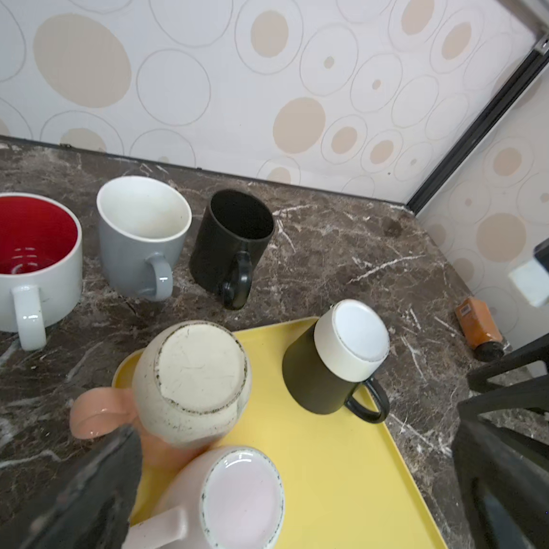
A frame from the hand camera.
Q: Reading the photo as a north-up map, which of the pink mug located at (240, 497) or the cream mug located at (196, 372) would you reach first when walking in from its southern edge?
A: the pink mug
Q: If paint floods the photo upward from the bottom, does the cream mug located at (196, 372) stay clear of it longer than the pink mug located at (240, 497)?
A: yes
